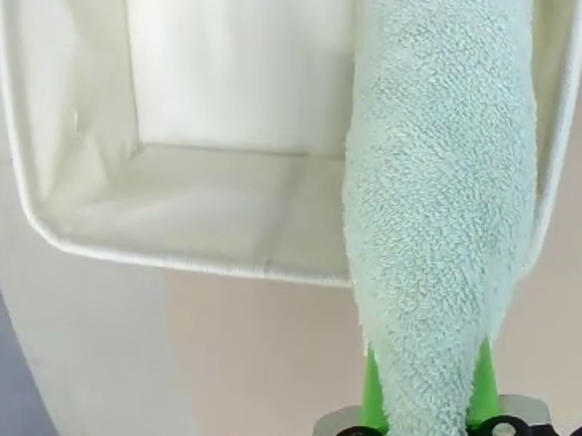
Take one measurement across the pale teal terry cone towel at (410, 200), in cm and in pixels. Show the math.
Actual span: about 5.0 cm
Opposite edges: (345, 197), (533, 207)
Span in pixels = sqrt((533 - 345)^2 + (207 - 197)^2) = 188 px
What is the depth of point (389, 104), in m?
0.15
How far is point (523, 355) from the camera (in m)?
0.49
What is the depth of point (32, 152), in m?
0.28
